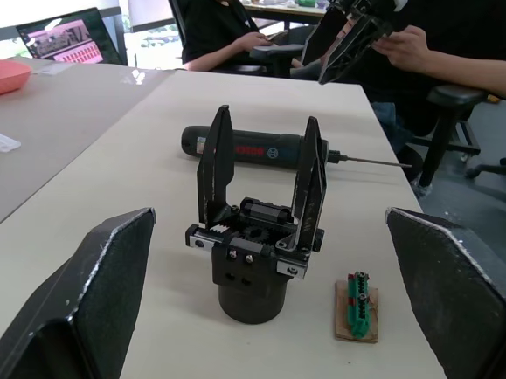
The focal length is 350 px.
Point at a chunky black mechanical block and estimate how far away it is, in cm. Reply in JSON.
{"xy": [260, 243], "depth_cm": 21.2}
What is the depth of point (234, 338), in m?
0.218
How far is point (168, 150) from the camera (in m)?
0.428
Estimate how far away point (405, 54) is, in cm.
80.3
